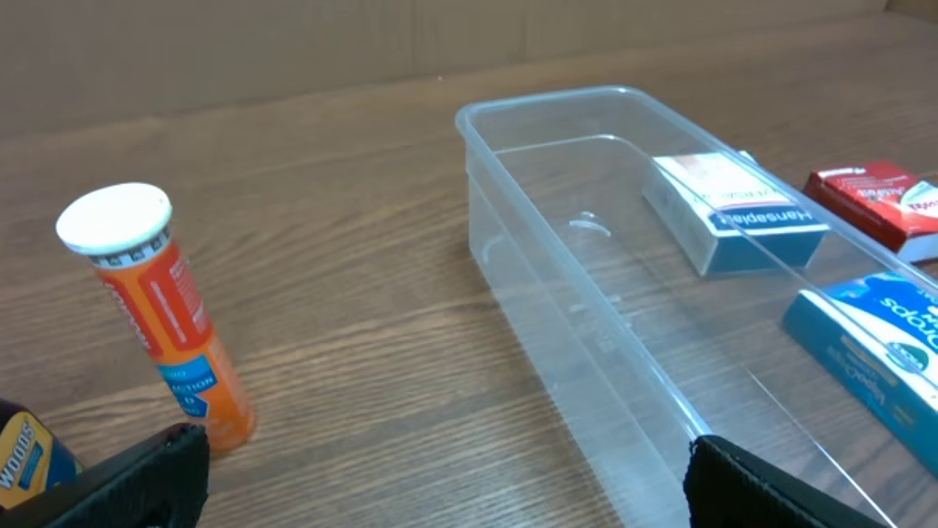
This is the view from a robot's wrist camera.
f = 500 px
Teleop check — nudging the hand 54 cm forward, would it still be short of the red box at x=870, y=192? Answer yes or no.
No
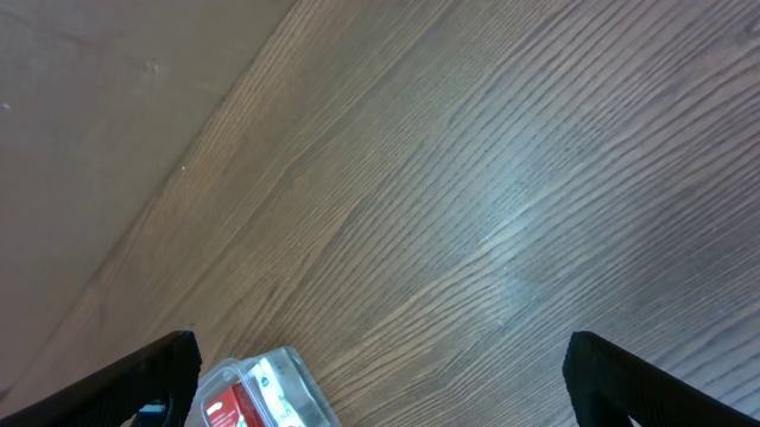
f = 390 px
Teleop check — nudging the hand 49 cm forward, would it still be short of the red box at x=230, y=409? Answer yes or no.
No
